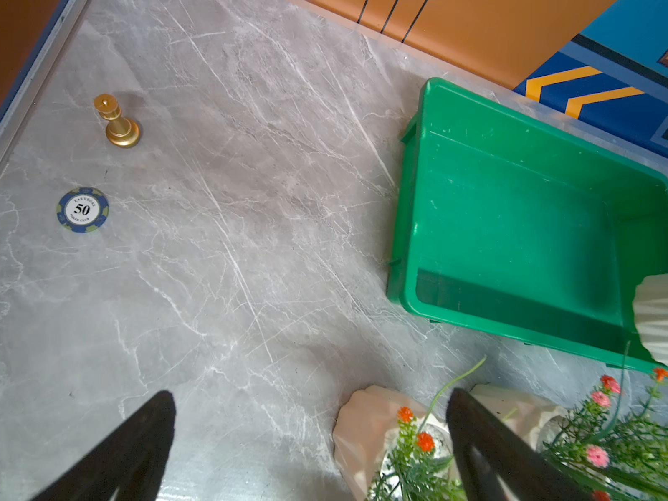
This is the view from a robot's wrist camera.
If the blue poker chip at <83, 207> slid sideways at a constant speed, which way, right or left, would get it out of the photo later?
right
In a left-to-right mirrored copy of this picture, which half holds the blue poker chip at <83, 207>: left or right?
right
